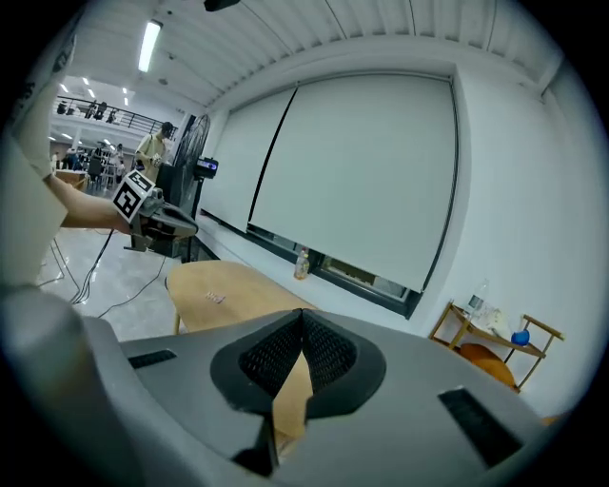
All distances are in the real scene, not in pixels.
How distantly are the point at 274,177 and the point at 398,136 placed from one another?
46.69 inches

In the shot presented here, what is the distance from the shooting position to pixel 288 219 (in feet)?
4.324

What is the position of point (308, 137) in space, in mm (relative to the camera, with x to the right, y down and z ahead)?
(37, -992, 1218)

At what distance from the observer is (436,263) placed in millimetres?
744

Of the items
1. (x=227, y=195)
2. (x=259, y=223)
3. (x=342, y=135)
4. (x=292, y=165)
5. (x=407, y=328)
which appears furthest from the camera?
(x=227, y=195)

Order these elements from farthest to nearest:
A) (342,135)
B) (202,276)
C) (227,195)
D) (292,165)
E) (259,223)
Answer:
(227,195)
(259,223)
(292,165)
(342,135)
(202,276)

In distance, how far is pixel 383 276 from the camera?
36.38 inches

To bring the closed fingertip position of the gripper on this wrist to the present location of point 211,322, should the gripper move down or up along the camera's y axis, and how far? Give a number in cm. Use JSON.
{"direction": "down", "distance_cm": 22.4}

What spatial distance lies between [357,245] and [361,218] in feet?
0.672

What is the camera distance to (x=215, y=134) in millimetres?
2116

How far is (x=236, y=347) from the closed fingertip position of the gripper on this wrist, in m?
0.053

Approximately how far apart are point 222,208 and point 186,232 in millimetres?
1963

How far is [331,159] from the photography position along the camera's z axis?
1112 millimetres

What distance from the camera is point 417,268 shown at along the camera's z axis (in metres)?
0.814

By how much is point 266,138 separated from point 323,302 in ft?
6.075

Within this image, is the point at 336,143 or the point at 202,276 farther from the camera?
the point at 336,143

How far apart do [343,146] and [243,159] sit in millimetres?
1357

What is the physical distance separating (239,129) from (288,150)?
132.0 cm

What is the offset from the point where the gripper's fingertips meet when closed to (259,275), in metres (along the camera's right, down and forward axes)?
(-0.270, 0.163, 0.731)

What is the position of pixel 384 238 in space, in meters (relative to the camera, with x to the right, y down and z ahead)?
(0.557, -0.011, 0.926)

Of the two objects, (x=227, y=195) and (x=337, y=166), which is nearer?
(x=337, y=166)

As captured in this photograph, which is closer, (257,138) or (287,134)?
(287,134)

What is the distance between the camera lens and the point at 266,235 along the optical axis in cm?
165.3

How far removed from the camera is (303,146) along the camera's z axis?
4.098ft

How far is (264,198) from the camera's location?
1480mm

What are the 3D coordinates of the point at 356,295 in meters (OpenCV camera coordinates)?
(0.426, 0.460, 1.110)

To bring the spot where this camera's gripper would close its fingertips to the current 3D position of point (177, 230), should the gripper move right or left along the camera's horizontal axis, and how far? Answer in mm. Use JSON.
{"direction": "left", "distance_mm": 258}
